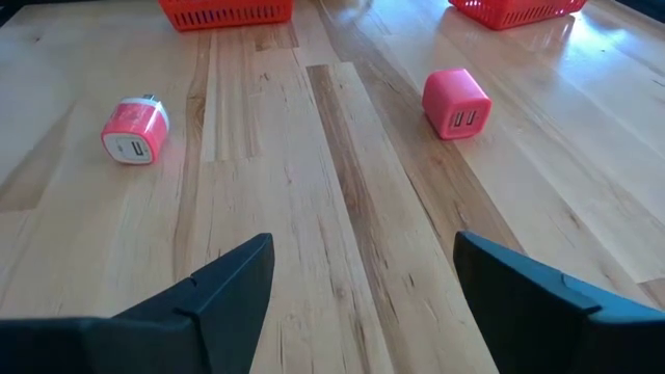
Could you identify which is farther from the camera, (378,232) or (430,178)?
(430,178)

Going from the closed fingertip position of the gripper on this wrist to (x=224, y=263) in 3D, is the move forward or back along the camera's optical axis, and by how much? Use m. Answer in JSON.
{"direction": "back", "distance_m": 0.028}

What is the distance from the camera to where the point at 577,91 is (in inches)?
11.21

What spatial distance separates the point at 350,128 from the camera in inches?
9.88

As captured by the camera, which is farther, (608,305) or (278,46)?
(278,46)

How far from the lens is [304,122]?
0.26 metres

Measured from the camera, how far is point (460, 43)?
345 millimetres

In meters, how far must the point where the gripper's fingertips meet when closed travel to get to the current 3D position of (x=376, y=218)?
0.09

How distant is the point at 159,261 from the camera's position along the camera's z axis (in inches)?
6.96

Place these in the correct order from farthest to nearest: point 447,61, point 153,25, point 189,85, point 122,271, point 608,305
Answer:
point 153,25
point 447,61
point 189,85
point 122,271
point 608,305

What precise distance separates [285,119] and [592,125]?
0.23 m

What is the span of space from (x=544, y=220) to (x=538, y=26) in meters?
0.28

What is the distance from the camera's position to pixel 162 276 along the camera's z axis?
0.561 feet

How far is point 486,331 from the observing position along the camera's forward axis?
0.09 metres

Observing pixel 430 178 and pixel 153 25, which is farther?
pixel 153 25

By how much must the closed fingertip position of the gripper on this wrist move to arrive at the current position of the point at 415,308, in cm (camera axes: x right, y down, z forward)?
(2.5, 3.9, 5.1)

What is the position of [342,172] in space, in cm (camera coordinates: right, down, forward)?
(0.2, -0.9, 22.0)

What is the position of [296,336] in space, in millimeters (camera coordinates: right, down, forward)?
(-19, 67, 152)

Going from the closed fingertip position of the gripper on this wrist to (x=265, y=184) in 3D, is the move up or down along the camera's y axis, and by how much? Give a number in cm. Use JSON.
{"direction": "up", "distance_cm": 2.0}

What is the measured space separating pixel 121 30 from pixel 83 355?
1.417 feet

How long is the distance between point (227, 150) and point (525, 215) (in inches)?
7.71

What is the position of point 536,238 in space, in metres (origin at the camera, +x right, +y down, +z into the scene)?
(0.110, 0.029, 0.186)

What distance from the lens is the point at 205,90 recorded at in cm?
28.5

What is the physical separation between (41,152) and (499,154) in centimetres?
31.9

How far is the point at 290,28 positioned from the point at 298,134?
7.17 inches

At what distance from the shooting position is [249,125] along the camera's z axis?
0.25 meters

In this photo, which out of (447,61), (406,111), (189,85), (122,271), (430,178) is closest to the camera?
(122,271)
